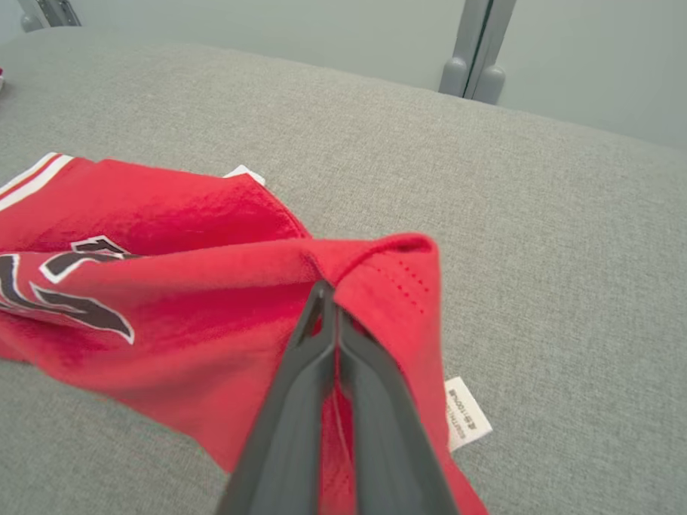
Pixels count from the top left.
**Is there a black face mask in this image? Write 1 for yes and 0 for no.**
0

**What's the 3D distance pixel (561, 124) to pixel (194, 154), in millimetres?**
353 millimeters

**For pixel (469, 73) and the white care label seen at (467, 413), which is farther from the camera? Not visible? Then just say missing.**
Pixel (469, 73)

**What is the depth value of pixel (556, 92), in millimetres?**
644 millimeters

